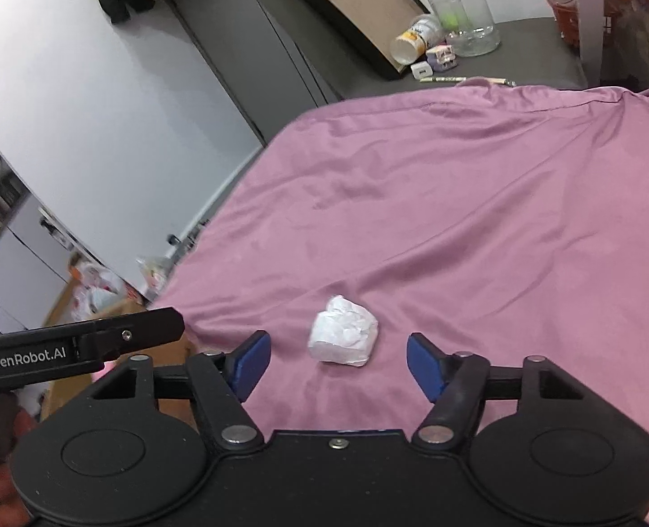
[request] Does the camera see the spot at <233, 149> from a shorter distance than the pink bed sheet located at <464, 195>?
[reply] Nope
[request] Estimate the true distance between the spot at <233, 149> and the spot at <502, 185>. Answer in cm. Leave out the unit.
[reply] 147.4
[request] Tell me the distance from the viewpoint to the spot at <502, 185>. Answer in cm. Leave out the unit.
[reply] 25.8
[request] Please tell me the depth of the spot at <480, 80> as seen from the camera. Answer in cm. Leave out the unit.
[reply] 36.1
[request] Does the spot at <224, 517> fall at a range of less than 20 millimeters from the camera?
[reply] Nope
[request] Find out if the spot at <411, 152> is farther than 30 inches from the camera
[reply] Nope
